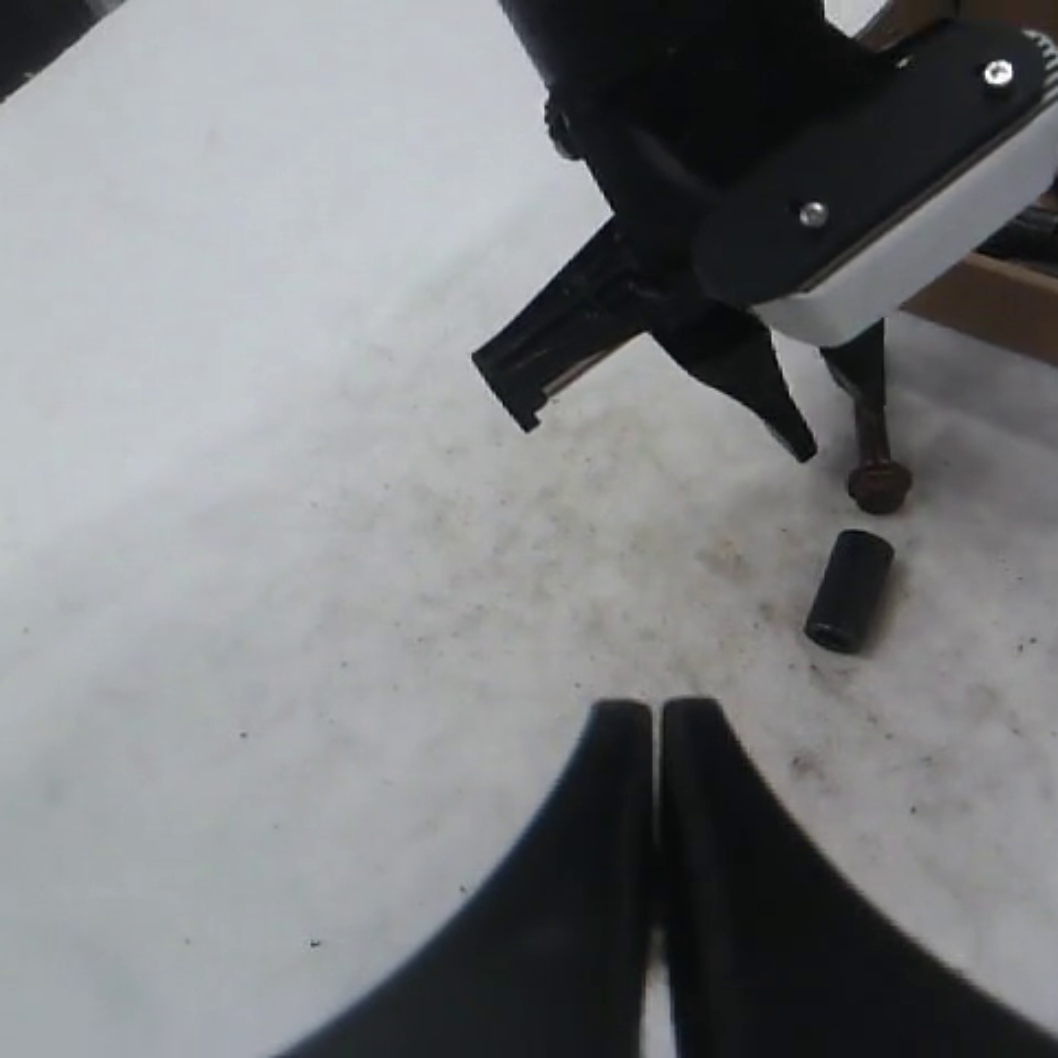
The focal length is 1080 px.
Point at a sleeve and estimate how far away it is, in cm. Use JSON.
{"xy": [849, 587], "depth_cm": 32.0}
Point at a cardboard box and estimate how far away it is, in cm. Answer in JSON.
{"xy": [1050, 331], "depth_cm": 34.5}
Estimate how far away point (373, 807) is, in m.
0.341
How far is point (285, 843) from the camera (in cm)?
34.2
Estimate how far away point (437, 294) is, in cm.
46.4
